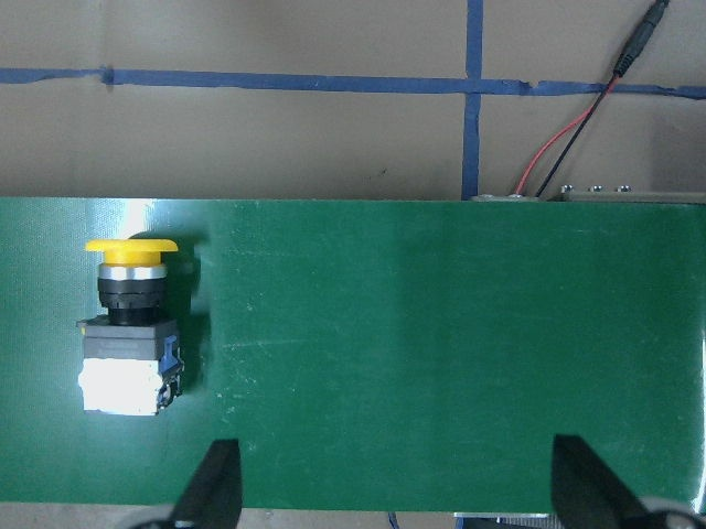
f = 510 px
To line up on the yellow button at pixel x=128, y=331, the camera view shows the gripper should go up.
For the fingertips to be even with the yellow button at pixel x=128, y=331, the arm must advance 7 centimeters.
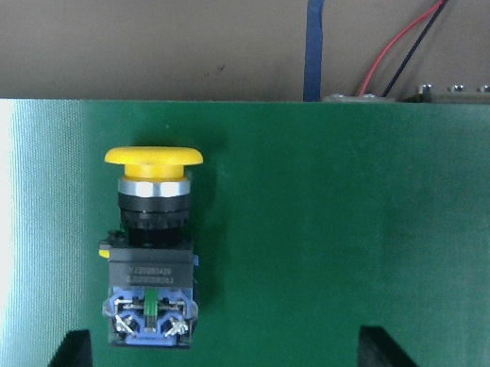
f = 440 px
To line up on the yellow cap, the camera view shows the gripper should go up.
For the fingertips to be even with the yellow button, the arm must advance 2 centimeters.
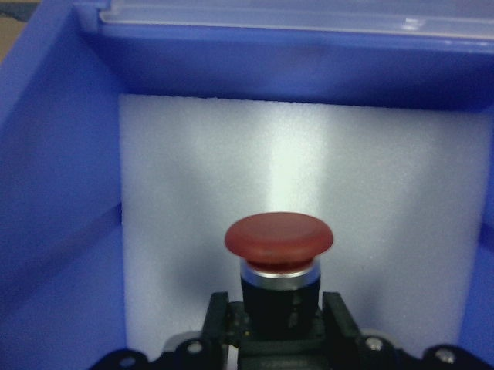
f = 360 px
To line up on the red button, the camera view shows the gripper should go up.
